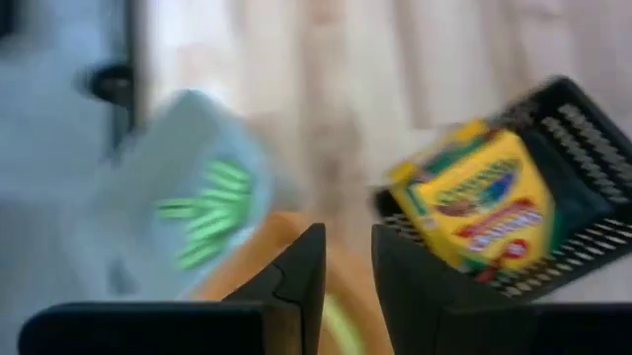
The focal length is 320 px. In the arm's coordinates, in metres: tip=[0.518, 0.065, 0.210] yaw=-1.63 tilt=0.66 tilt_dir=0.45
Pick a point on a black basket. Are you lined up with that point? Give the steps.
Black basket: pixel (587, 254)
Spot straight below the gripper: (407, 245)
Gap right in the image ~ 0.116 m
Gap up in the image ~ -0.008 m
Image right, in the arm's axes = (cos(yaw), sin(yaw)) = (cos(-1.63), sin(-1.63)) = (-0.059, -0.998)
Image up, in the arm's axes = (-sin(yaw), cos(yaw)) = (0.998, -0.059)
Move = gap right * image right + gap up * image up = 0.116 * (-0.059, -0.998) + (-0.008) * (0.998, -0.059) = (-0.015, -0.115) m
New position = tip + move = (0.518, 0.065) + (-0.015, -0.115) = (0.503, -0.050) m
Length of the move = sqrt((-0.015)**2 + (-0.115)**2) = 0.116 m
Lined up (within 0.02 m)? 0.116 >= 0.02, so no
